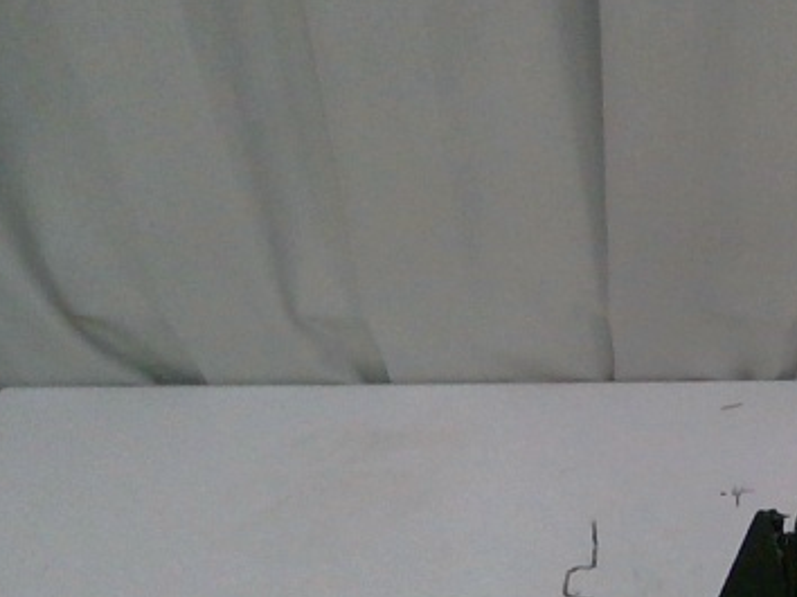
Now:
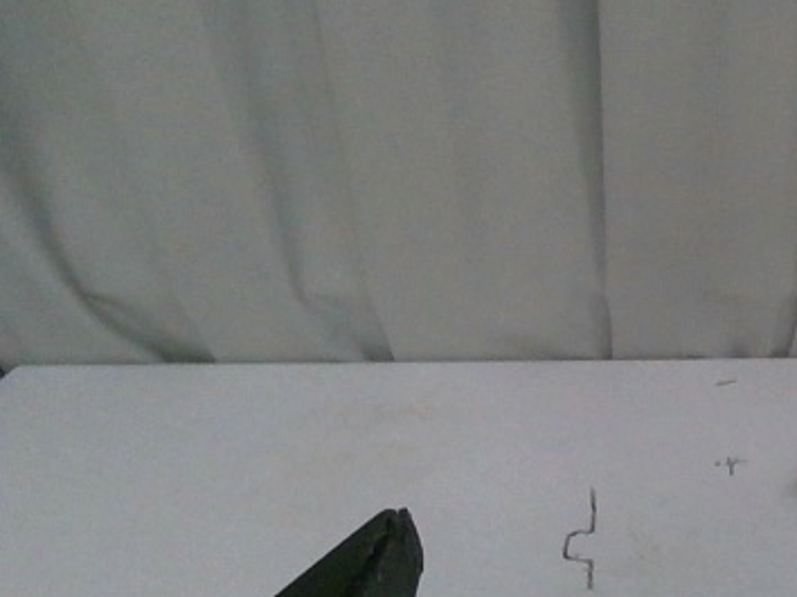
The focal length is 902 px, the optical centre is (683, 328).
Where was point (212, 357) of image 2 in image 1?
[204, 379]
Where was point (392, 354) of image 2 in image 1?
[389, 377]
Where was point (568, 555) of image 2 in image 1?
[568, 592]
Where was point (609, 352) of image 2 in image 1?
[611, 375]
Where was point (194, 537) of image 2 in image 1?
[181, 572]
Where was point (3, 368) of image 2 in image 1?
out of view
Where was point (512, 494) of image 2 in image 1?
[510, 526]
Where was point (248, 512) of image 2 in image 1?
[237, 545]
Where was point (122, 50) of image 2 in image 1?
[106, 68]
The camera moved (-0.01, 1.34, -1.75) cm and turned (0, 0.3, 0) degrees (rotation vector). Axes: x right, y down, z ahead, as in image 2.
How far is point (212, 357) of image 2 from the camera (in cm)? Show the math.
Match in image 1: (204, 379)
Lens distortion: small
With the camera's turn undone = (204, 379) rotated by (0, -0.3, 0) degrees = (198, 379)
Shift in y = 379 - 357 = 22 px
Pixels from centre = 379 - 328 = 51 px
Depth = (focal length · move down - pixels from centre · move ahead) / shift = (902 · 1.34 - 51 · (-1.75)) / 22 = (1208.68 - (-89.25)) / 22 = 1297.93 / 22 = 59.0 cm
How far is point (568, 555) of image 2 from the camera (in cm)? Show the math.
Match in image 1: (568, 592)
Lens distortion: small
With the camera's turn undone = (568, 592) rotated by (0, -0.3, 0) degrees = (563, 592)
Shift in y = 592 - 555 = 37 px
Pixels from centre = 592 - 328 = 264 px
Depth = (focal length · move down - pixels from centre · move ahead) / shift = (902 · 1.34 - 264 · (-1.75)) / 37 = (1208.68 - (-462)) / 37 = 1670.68 / 37 = 45.2 cm
